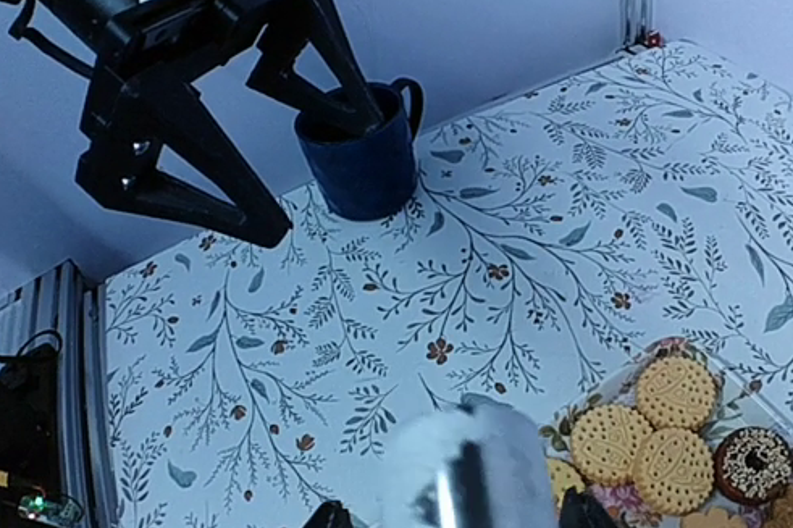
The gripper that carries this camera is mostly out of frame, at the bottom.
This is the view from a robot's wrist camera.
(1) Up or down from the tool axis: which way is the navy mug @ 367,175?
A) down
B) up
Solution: A) down
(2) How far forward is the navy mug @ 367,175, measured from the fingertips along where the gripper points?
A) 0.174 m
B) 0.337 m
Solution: B) 0.337 m
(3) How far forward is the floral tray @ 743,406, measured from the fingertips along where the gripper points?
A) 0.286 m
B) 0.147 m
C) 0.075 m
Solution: B) 0.147 m
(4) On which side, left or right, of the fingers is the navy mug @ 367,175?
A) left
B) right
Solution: A) left
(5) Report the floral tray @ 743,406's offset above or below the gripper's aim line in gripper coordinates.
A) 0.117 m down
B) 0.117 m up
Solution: A) 0.117 m down
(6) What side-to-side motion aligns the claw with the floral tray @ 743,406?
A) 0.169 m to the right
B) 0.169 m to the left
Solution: A) 0.169 m to the right
